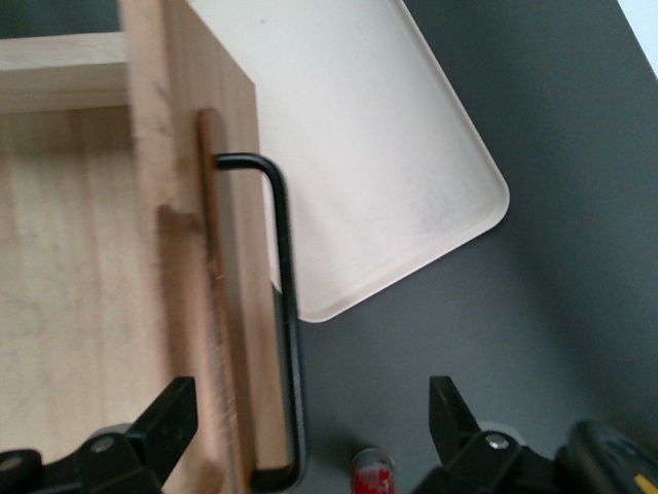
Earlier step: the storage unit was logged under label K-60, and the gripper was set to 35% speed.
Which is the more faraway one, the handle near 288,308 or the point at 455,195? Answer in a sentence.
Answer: I think the point at 455,195.
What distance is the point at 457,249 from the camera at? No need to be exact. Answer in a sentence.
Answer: The camera is 43 cm from the point at 457,249.
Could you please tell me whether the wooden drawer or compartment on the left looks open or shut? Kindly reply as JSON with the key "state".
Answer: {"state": "open"}
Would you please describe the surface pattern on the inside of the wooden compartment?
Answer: It has a pale, light-brown wood grain with faint streaks.
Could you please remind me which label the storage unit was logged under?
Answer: Label K-60
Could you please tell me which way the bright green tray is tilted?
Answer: The tray is not bright green; it is white or cream, and it lies at an angle with its lower edge rising towards the right.
